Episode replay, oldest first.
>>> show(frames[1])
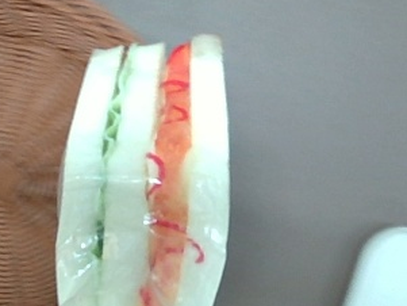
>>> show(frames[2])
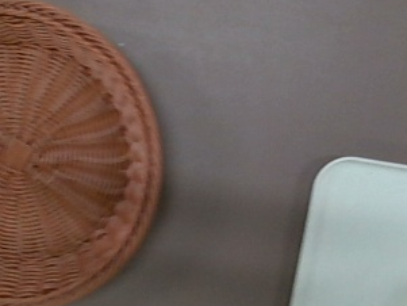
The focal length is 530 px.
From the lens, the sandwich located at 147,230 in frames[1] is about 0.138 meters away.
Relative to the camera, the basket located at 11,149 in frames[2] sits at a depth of 0.515 meters.
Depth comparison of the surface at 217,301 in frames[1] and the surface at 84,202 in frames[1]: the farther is the surface at 217,301 in frames[1].
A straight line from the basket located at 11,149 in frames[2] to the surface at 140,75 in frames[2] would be 0.148 meters long.
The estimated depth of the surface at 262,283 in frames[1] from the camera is 0.435 meters.
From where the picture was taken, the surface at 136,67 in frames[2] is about 0.516 meters away.
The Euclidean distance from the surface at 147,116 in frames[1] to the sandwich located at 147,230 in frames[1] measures 0.041 meters.
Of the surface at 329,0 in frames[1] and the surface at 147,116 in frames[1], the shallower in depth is the surface at 147,116 in frames[1].
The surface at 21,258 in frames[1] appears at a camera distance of 0.403 meters.
